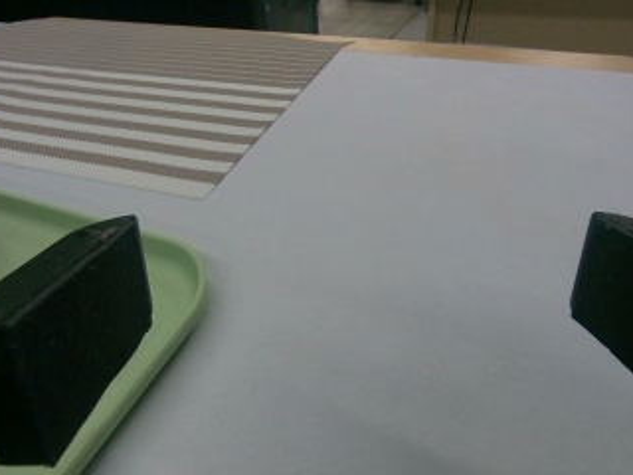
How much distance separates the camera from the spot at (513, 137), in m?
Looks like 0.270 meters.
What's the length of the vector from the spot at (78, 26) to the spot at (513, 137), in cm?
They're about 54.4 centimeters apart.
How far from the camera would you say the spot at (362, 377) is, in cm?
It's roughly 15.6 centimeters from the lens.
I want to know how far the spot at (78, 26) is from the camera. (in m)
Around 0.545 meters.
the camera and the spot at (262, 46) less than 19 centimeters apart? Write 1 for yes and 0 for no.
0
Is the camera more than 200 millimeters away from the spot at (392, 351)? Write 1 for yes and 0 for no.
0
